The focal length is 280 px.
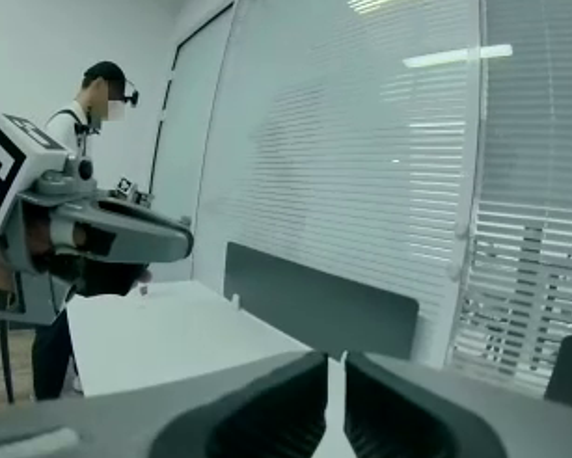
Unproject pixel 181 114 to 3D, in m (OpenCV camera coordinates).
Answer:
(-0.702, -0.740, 1.760)

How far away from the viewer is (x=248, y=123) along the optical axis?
3.777 feet

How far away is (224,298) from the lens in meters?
1.138

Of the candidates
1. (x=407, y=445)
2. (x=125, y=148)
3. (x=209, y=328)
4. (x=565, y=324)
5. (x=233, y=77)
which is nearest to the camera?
(x=407, y=445)

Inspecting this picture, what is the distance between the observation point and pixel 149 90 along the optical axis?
6.859 ft

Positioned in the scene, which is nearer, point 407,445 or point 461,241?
point 407,445

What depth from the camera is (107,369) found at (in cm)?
58.0

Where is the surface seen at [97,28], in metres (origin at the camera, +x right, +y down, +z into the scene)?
(-1.573, -1.550, 1.801)

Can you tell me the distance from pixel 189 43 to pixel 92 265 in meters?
2.299

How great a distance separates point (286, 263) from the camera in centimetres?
88.8

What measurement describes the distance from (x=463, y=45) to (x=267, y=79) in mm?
777

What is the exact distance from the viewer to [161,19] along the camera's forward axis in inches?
81.82

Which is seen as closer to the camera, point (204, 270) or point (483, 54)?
point (483, 54)

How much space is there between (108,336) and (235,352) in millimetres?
360

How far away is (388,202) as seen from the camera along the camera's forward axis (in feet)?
2.236

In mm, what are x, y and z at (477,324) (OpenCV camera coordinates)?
(406, 216, 507)

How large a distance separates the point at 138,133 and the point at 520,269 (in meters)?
2.444

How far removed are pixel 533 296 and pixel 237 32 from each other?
1681 millimetres

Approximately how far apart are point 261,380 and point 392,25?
94.3 centimetres

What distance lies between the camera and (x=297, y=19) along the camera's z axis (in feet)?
3.255

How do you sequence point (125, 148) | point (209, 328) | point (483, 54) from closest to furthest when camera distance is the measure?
point (483, 54), point (209, 328), point (125, 148)

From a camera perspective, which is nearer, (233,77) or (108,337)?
(108,337)

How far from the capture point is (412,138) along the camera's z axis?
63.8 cm
